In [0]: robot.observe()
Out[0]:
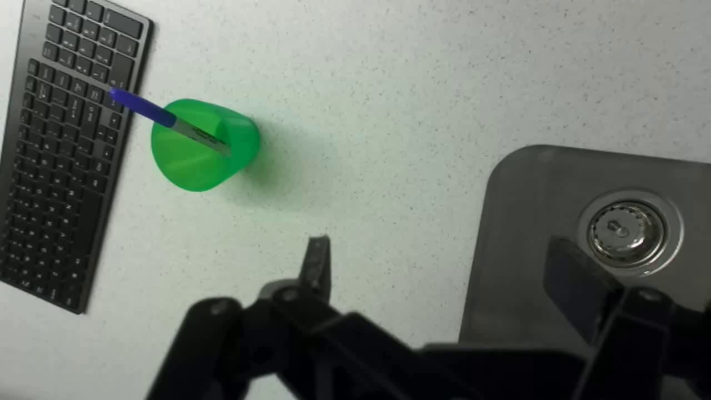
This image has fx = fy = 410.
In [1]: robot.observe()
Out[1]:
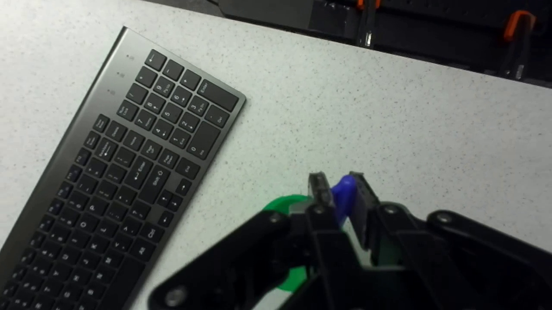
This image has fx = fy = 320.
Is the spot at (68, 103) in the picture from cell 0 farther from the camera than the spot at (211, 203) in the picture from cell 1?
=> yes
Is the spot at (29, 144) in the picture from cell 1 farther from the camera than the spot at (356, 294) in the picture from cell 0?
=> no
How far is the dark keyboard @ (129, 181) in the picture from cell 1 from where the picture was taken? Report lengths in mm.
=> 318mm
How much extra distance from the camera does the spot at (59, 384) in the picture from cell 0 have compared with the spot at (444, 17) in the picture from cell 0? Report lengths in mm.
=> 220mm
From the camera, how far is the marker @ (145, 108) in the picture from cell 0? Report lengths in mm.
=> 320mm
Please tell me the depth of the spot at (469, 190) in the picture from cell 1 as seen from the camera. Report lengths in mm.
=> 334mm
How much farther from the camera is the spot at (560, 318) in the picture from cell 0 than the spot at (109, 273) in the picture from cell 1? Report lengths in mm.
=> 62mm
